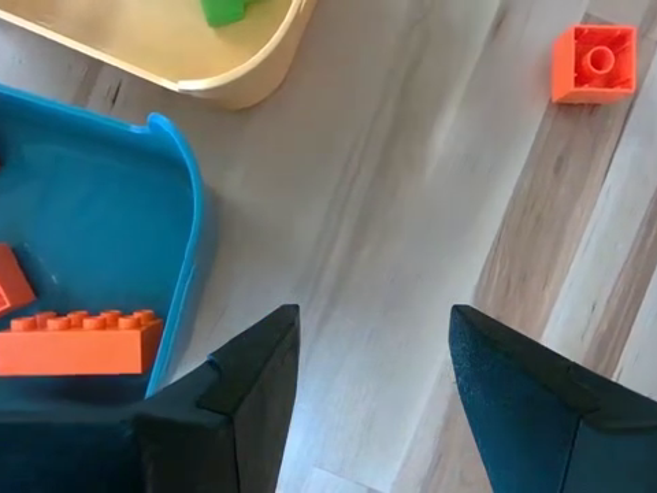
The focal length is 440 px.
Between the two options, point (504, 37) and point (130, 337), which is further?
point (504, 37)

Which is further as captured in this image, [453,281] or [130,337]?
[453,281]

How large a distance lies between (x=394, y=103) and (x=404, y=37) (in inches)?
1.38

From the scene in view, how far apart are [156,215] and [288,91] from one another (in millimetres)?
93

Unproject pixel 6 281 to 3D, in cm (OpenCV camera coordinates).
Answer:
(-15.1, 1.6, 21.0)

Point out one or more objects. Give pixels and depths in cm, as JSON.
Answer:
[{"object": "blue bin", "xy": [80, 234], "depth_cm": 22.9}]

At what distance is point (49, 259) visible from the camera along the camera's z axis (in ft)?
0.752

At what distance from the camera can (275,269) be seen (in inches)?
9.17

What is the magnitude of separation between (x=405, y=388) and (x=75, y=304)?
177 mm

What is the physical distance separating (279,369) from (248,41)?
19.8 cm

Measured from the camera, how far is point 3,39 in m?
0.231

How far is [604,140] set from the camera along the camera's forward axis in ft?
0.761

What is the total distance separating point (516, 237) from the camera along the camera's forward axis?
0.232 metres

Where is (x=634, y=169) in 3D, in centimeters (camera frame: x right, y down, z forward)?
(16.5, -4.2, 23.2)

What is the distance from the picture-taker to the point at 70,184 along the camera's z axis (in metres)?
0.229

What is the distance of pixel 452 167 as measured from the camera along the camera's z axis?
23.2 cm

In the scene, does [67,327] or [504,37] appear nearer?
[67,327]

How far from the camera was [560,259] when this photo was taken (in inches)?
9.15
